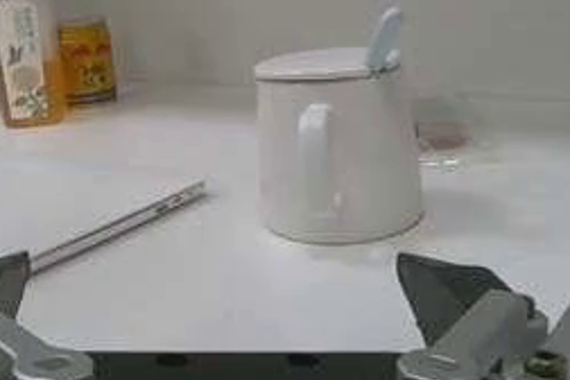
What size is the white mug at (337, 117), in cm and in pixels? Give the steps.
Actual size ~ 10.5 cm
Edge pixels: (335, 48), (343, 243)
Size in pixels = sqrt((343 - 335)**2 + (243 - 48)**2) = 195 px
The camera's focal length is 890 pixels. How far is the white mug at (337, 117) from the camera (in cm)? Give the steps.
Distance = focal length * actual size / size in pixels = 890 * 10.5 / 195 = 47.9 cm
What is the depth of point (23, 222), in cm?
52.9
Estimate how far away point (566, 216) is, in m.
0.472
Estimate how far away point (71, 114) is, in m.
0.894
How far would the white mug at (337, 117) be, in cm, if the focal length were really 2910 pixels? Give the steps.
Distance = focal length * actual size / size in pixels = 2910 * 10.5 / 195 = 156.7 cm
